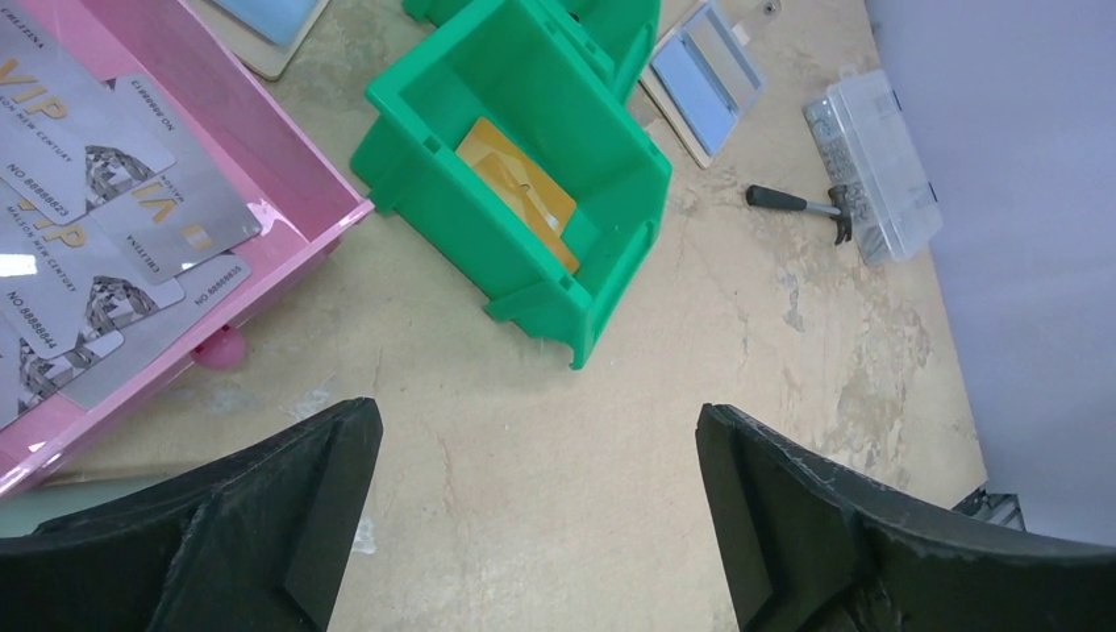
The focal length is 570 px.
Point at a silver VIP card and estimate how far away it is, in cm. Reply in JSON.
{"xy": [183, 217], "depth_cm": 25.4}
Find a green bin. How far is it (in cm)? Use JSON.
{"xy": [498, 69], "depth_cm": 33.8}
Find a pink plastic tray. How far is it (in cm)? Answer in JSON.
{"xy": [125, 36], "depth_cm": 24.6}
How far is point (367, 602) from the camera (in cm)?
27.4
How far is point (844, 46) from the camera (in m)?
0.712
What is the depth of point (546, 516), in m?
0.341
